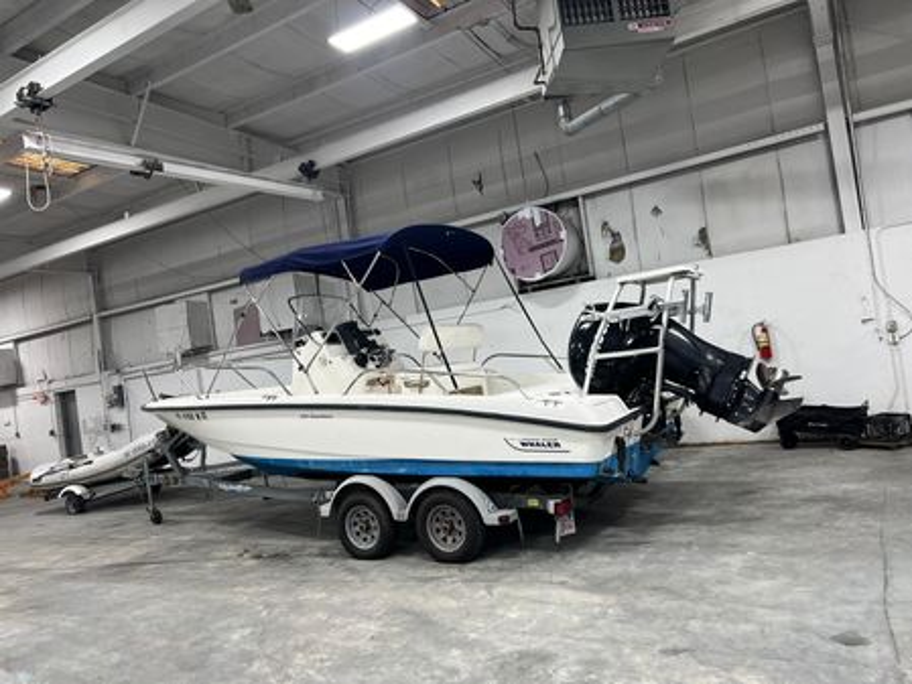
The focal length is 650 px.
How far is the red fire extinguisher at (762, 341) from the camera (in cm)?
639.5
